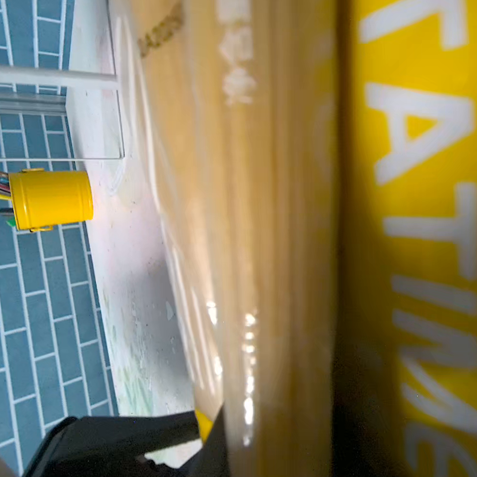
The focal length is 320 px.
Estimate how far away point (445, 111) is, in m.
0.051
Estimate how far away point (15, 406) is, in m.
0.625
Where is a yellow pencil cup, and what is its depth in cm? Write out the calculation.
Location: (51, 196)
Edges: (47, 172), (55, 224)
Size in pixels = sqrt((55 - 47)^2 + (224 - 172)^2) = 53 px
Physical size: about 8.8 cm
Depth = focal length * physical size / size in pixels = 320 * 8.8 / 53 = 53.1 cm
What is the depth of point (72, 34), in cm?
56.9
